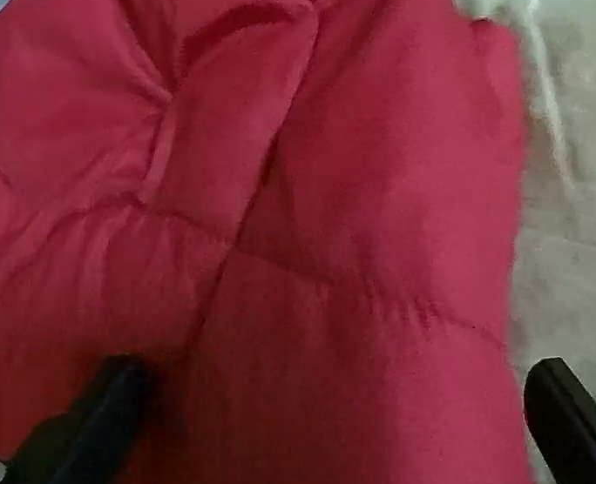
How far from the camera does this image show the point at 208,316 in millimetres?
104

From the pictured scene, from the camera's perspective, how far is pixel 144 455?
106 mm

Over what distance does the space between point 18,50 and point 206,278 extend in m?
0.114

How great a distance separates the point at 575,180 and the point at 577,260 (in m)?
0.021

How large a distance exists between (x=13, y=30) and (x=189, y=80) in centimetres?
8.2

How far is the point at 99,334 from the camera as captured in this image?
0.399ft

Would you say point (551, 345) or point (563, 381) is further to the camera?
point (551, 345)

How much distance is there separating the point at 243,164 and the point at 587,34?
100 mm

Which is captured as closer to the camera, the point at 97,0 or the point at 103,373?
the point at 103,373

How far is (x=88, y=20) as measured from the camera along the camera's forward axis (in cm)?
14.6

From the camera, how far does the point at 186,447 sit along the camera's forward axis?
98 mm

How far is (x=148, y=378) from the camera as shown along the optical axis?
0.110 meters

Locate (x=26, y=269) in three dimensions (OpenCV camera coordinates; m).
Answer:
(-0.080, 0.009, 0.144)

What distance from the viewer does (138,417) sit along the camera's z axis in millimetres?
106

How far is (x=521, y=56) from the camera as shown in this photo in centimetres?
13.9

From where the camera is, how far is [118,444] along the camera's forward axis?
0.097 m

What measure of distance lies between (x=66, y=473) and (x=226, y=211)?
61 mm

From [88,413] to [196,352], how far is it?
25 mm

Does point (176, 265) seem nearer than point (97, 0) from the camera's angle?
Yes

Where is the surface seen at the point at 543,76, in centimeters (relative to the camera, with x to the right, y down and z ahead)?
(6.8, -4.6, 13.3)

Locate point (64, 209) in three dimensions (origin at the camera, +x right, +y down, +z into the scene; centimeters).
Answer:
(-6.7, -0.9, 14.5)
